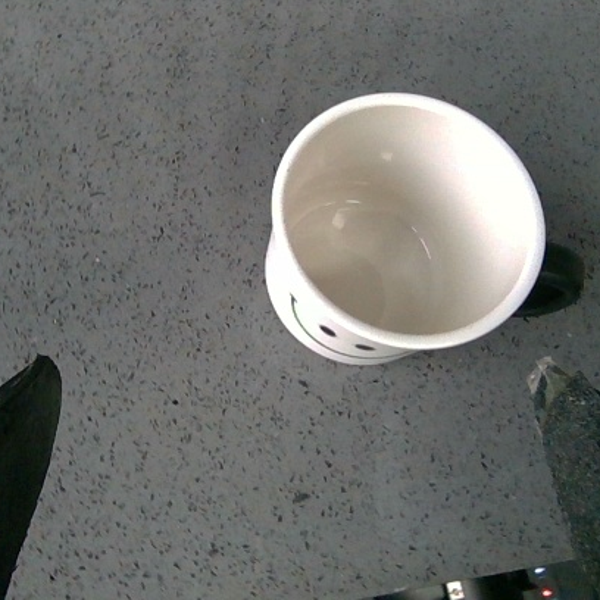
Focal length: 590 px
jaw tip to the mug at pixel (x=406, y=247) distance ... 19.2 centimetres.
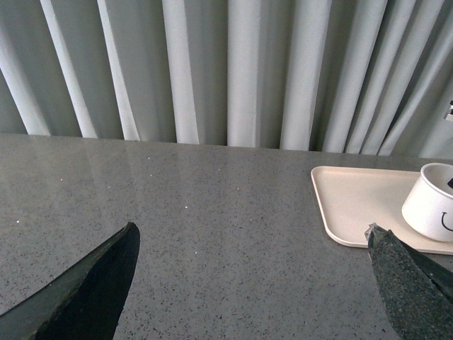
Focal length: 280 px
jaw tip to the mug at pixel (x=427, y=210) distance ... 41.3 centimetres.
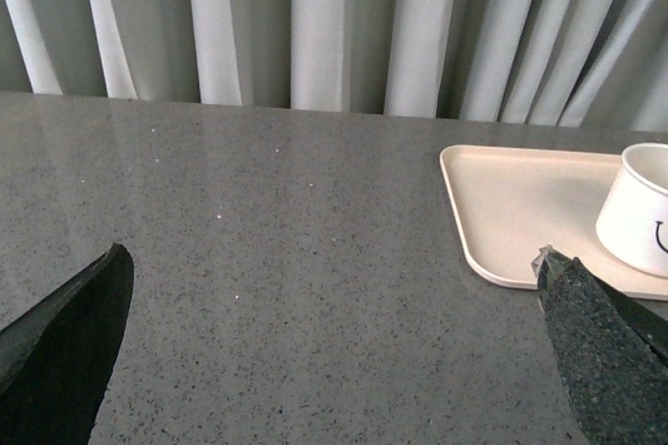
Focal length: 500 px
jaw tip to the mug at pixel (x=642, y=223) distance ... 41.6 centimetres.
